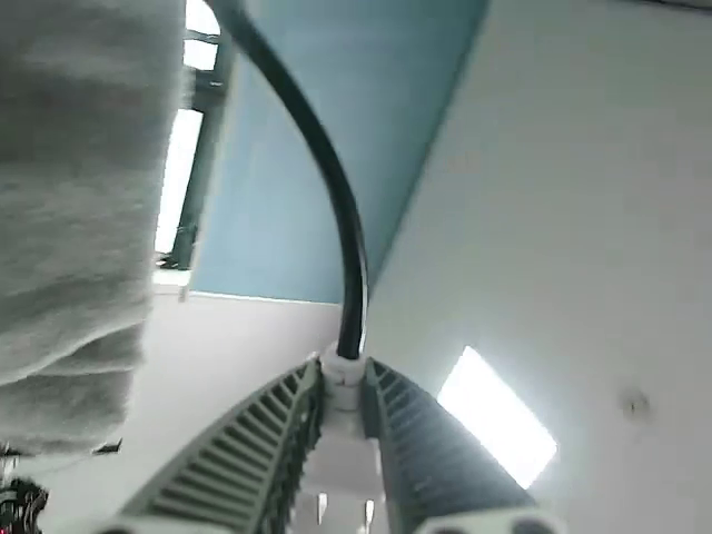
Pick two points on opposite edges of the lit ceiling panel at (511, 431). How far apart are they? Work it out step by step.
Real size ~ 25.0 cm
Opposite edges: (451, 370), (547, 467)
Apparent size = sqrt((547 - 451)**2 + (467 - 370)**2) = 136 px
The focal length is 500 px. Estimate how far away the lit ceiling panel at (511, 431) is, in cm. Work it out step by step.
Distance from the camera = focal length * real size / apparent size = 500 * 25.0 / 136 = 91.9 cm
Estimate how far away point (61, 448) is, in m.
0.301
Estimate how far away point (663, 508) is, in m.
0.613
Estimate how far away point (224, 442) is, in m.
0.097
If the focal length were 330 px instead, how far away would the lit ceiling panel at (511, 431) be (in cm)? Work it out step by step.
Distance from the camera = focal length * real size / apparent size = 330 * 25.0 / 136 = 60.7 cm
